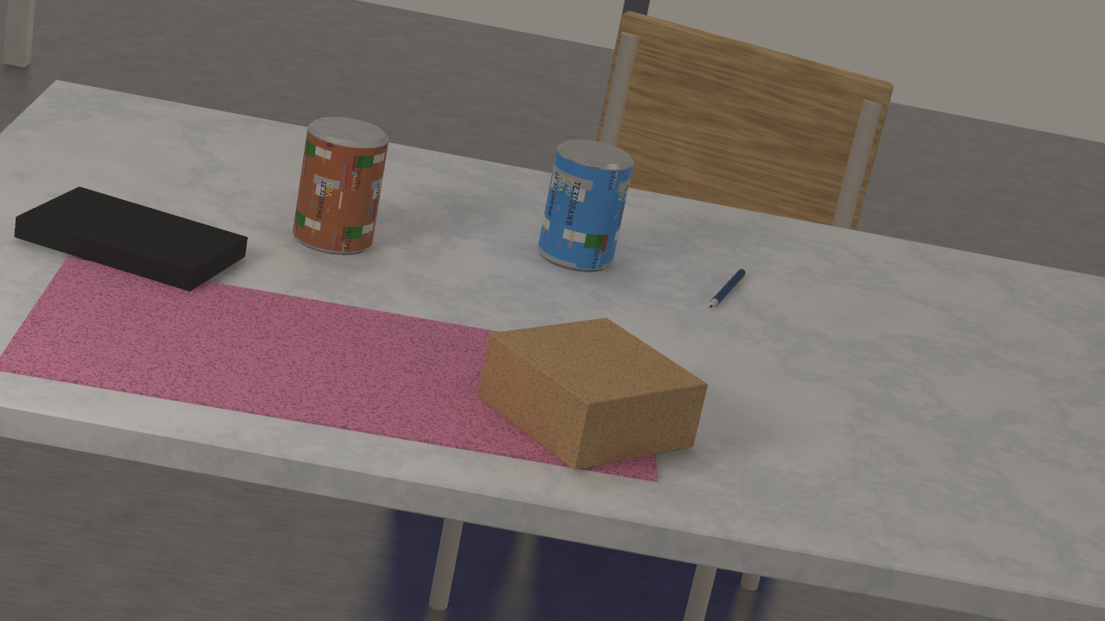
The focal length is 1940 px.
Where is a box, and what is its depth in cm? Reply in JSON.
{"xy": [131, 238], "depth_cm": 165.6}
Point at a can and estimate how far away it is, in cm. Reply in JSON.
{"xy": [584, 205], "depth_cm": 181.4}
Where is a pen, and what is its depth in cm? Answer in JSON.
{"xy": [727, 288], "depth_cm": 185.3}
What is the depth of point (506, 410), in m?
1.510
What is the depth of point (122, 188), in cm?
182.3
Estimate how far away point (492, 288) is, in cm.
176.3
